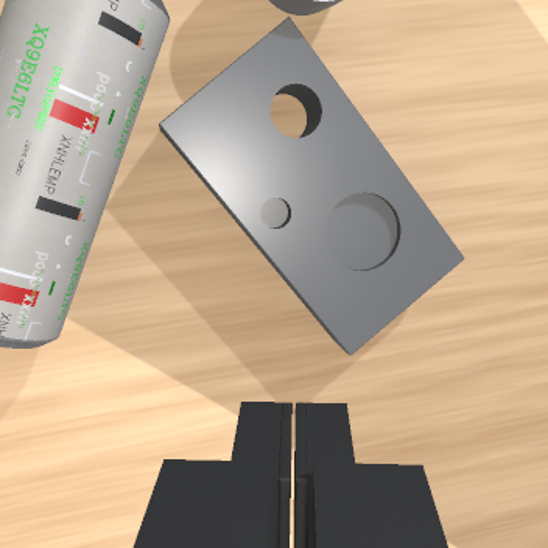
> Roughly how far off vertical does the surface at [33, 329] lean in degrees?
43°.
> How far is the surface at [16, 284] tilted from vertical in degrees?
68°.
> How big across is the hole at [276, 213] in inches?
0.5 inches.
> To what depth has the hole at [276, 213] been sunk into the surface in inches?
0.3 inches.
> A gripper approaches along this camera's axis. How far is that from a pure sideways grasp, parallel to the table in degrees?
78°.
